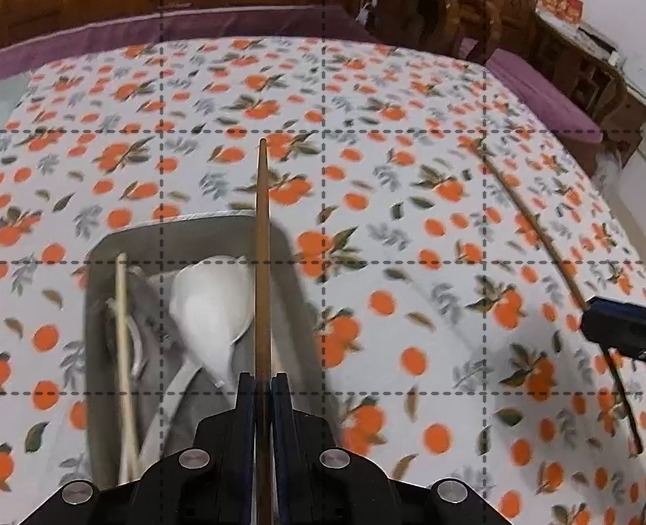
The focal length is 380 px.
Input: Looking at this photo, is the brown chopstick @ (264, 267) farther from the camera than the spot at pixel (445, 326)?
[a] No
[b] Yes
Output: a
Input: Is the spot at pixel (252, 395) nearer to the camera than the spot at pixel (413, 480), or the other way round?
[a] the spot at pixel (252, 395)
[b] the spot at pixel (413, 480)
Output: a
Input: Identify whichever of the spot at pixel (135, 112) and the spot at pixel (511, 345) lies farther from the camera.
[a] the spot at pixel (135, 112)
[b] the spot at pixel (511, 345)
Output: a
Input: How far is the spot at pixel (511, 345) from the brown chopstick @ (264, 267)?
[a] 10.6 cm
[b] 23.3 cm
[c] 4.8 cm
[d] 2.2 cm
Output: b
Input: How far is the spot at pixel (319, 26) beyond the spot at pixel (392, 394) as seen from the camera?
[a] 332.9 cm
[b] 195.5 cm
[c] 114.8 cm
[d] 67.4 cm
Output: d
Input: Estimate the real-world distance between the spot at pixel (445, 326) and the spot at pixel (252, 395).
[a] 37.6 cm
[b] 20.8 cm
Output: b
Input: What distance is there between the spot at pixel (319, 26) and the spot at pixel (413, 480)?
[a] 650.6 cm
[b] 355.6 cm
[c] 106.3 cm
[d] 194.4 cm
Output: c
